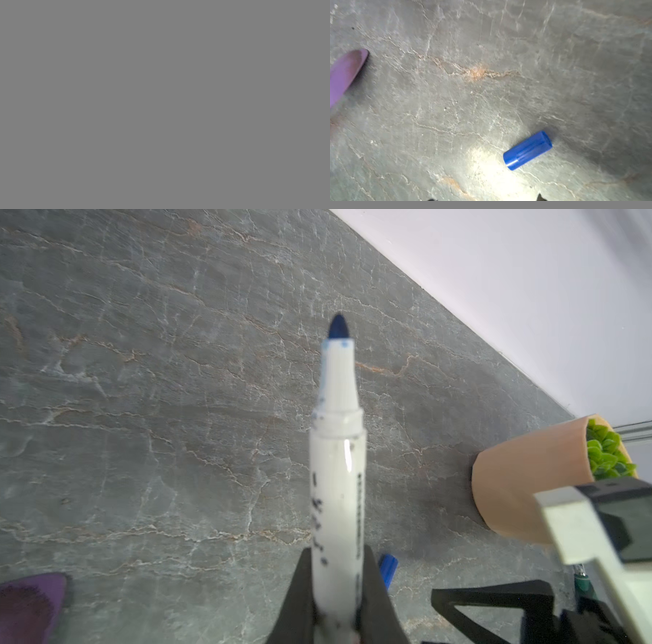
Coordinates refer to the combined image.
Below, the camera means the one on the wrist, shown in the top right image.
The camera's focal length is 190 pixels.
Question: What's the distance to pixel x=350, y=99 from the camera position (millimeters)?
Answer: 251mm

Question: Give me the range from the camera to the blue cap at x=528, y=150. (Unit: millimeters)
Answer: 128mm

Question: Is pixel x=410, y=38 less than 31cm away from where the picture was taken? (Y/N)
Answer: Y

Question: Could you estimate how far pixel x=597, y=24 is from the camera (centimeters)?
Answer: 11.9cm

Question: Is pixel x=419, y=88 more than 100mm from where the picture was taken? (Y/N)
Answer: Y

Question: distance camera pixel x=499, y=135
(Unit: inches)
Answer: 6.0in

